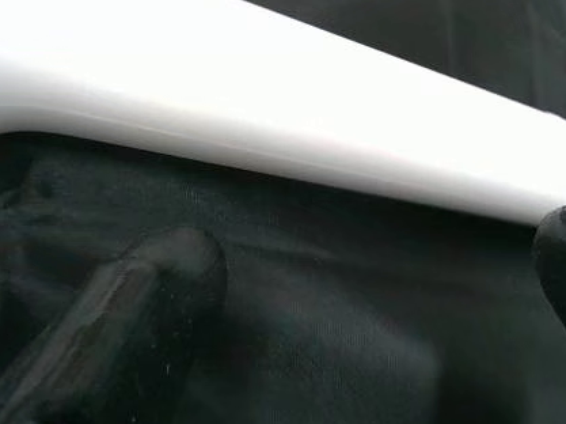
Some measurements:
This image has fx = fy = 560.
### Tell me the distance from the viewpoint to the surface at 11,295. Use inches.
Approx. 3.9 in

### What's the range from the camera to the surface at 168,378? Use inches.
Approx. 3.2 in

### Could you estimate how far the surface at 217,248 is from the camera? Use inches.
Approx. 3.9 in

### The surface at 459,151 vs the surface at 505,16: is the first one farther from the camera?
No

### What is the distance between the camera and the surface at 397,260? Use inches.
Approx. 5.0 in

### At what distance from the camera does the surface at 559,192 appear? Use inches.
Approx. 5.1 in

